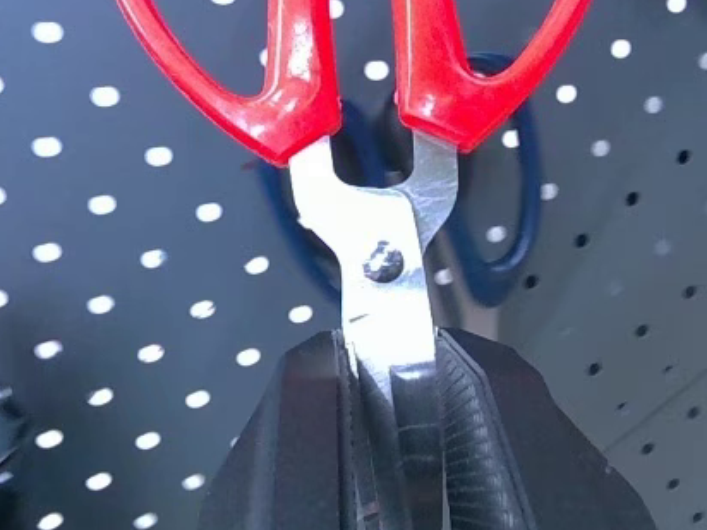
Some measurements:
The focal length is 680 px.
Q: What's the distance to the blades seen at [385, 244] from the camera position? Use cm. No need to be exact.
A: 10cm
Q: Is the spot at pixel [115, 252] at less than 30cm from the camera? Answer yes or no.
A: yes
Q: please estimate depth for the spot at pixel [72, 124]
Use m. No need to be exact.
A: 0.19m
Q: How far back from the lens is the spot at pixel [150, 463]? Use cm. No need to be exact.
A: 23cm
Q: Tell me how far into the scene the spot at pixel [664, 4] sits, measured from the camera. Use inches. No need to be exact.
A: 9in
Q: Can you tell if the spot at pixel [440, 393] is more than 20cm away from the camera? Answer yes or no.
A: no
